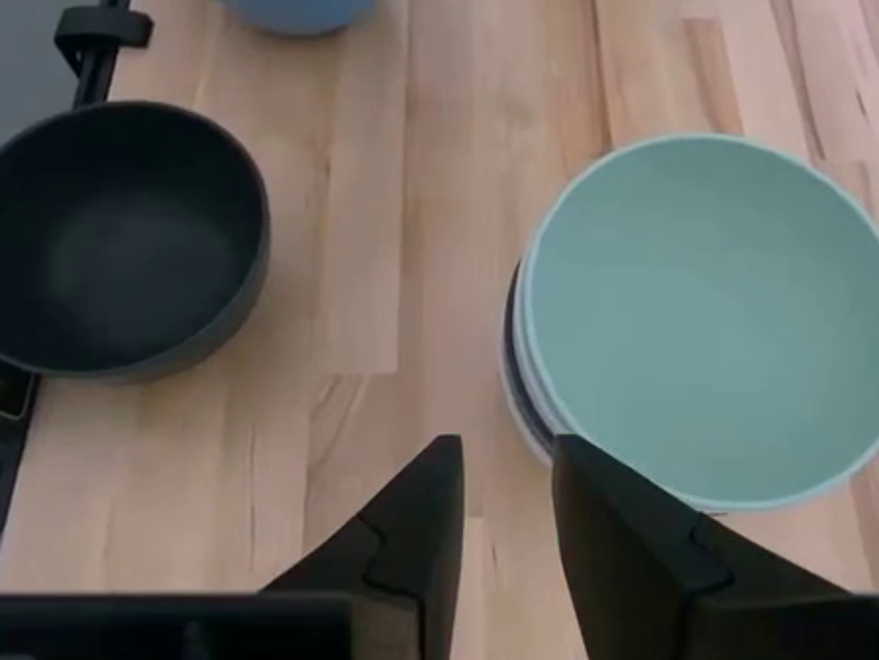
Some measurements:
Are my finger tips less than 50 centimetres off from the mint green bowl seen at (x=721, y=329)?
Yes.
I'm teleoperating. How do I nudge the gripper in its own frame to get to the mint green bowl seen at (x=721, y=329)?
10.7 centimetres to the right, 3.5 centimetres down, 17.3 centimetres forward.
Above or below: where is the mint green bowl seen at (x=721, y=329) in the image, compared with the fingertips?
Above.
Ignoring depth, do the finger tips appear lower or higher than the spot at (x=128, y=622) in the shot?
Higher.
